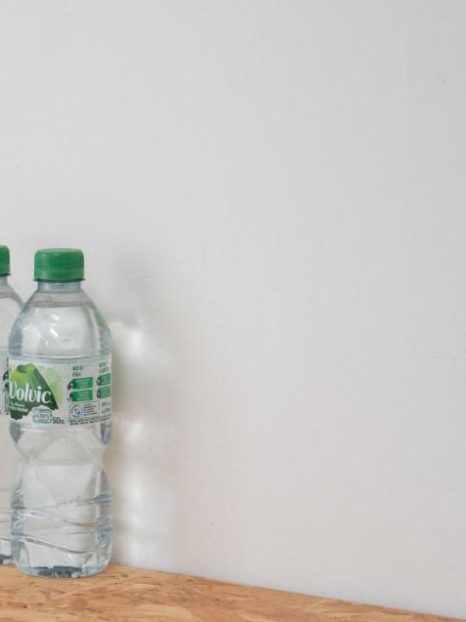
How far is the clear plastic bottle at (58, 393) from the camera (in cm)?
210.3
